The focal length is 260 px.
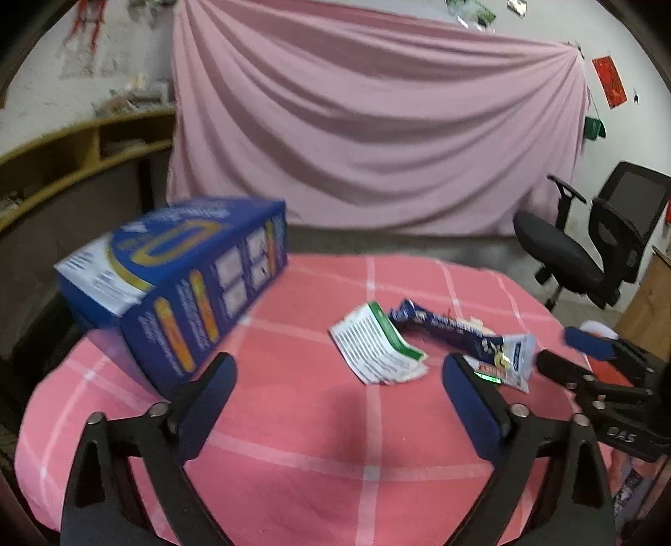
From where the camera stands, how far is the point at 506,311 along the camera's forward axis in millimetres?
277

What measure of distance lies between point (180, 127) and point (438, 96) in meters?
0.984

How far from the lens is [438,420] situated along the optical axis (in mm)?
144

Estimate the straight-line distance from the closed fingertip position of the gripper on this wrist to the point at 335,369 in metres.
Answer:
0.049

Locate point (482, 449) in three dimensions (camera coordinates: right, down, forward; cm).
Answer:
(4.9, 5.5, 6.3)

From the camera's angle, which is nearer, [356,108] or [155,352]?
[155,352]

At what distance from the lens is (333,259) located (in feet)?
1.009

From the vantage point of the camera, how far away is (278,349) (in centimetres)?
18.0

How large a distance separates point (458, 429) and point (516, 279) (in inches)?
56.22

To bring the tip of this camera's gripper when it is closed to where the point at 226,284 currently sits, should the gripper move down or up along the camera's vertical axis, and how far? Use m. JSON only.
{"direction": "up", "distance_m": 0.035}

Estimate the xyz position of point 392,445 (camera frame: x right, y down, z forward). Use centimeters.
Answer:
(3.3, 9.5, 12.8)

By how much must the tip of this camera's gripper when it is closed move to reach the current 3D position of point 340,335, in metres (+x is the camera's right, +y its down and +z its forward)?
(0.003, 0.005, 0.065)

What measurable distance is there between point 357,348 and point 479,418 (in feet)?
0.398

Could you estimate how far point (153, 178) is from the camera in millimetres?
965

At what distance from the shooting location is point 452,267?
0.338m

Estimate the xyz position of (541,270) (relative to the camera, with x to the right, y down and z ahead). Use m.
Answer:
(0.758, -0.051, 0.738)

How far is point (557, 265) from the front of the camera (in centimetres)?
54.9

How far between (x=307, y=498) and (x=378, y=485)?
0.126ft

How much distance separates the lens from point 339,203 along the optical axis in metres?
0.984

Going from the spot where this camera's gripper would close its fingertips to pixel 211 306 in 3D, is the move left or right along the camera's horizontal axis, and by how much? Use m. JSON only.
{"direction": "left", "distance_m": 0.083}

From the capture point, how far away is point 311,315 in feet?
0.714

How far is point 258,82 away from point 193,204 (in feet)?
2.729

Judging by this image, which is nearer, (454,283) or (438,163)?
(454,283)

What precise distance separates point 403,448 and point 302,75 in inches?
40.88

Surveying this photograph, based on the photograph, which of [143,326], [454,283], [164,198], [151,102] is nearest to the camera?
[143,326]

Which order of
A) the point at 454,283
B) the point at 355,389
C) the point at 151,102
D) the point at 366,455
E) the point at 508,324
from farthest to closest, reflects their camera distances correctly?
the point at 151,102, the point at 454,283, the point at 508,324, the point at 355,389, the point at 366,455

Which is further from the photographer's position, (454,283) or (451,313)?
(454,283)
